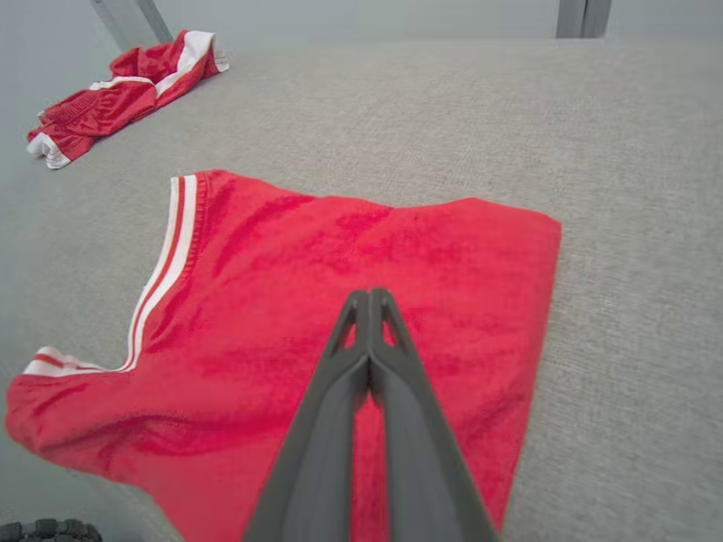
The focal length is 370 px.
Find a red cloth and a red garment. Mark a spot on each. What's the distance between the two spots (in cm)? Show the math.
Red cloth: pixel (156, 72), depth ≈ 46.0 cm
Red garment: pixel (169, 424), depth ≈ 16.0 cm
Difference across the image ≈ 35.8 cm
Depth difference = 46.0 - 16.0 = 30.0 cm
Total distance = sqrt(difference across the image^2 + depth difference^2) = sqrt(35.8^2 + 30.0^2) = 46.7 cm
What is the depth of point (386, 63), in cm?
36.1
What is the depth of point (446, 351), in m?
0.148
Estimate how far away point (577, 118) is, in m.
0.239
